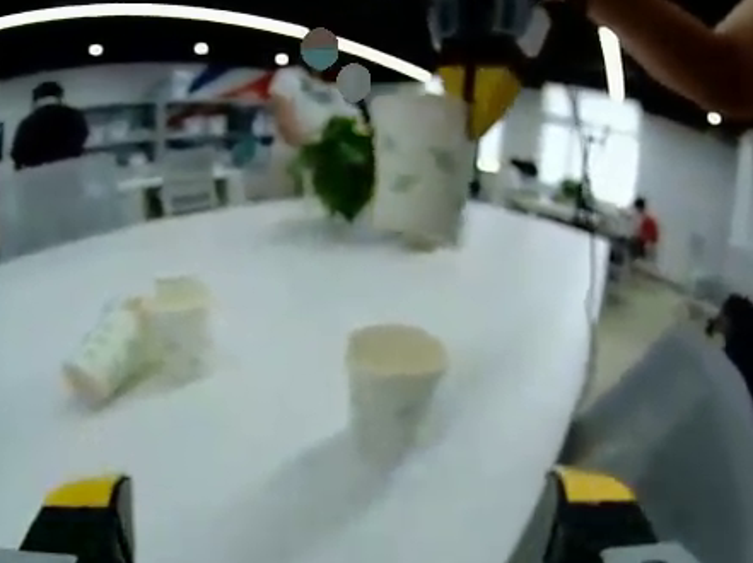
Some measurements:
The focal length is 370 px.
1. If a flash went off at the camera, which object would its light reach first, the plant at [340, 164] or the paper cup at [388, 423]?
the paper cup
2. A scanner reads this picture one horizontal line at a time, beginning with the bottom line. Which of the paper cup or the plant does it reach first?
the paper cup
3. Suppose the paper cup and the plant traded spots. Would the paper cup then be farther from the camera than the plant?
yes
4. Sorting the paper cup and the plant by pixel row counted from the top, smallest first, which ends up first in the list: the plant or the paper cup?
the plant
